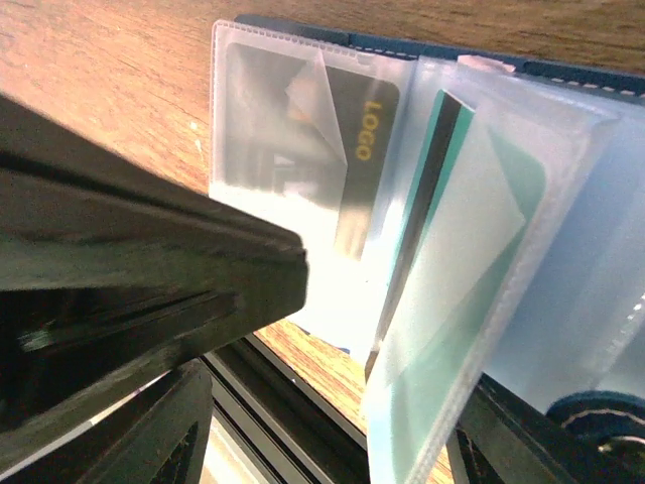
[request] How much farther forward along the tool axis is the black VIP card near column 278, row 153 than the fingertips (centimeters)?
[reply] 4.8
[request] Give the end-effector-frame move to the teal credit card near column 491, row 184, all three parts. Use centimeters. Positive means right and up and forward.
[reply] (+3.1, +5.0, +0.2)
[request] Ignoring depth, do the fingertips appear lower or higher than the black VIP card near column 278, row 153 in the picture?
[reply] lower
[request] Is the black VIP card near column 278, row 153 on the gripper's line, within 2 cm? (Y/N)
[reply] N
